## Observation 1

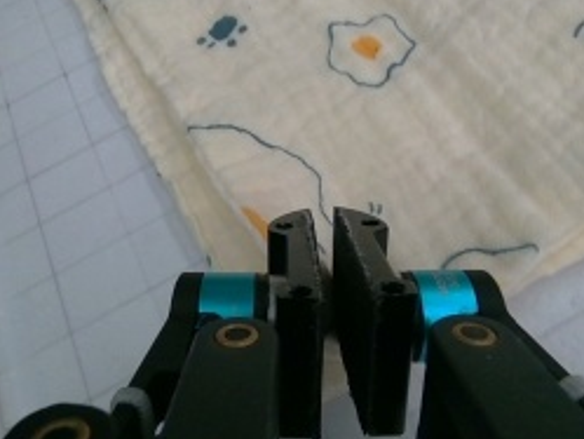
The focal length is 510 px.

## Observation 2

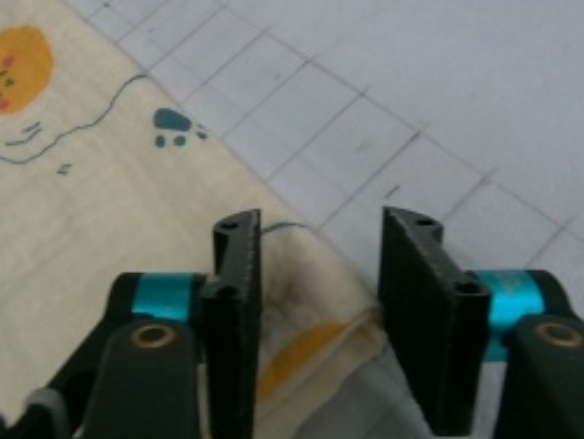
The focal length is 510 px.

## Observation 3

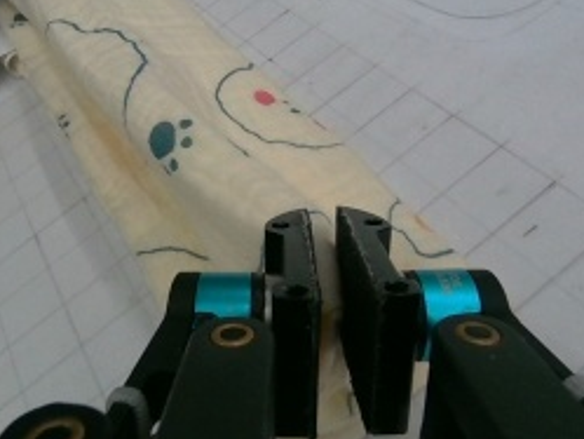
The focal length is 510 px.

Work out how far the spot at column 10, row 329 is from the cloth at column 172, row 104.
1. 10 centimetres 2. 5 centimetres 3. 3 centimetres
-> 1
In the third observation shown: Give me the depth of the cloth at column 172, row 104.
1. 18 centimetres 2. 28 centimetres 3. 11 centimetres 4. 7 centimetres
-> 1
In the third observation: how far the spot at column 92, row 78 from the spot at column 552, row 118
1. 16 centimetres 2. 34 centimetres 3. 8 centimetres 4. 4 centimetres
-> 1
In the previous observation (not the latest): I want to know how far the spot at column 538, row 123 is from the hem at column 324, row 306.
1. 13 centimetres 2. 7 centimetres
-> 2
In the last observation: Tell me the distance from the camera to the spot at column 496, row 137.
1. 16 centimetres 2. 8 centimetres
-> 1
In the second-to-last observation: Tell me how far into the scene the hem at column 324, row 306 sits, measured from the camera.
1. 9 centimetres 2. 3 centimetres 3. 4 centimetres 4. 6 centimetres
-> 1
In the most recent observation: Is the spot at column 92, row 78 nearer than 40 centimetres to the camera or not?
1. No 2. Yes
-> 2
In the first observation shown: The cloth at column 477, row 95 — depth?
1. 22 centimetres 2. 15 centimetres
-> 2
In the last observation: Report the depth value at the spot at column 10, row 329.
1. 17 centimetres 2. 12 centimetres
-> 1
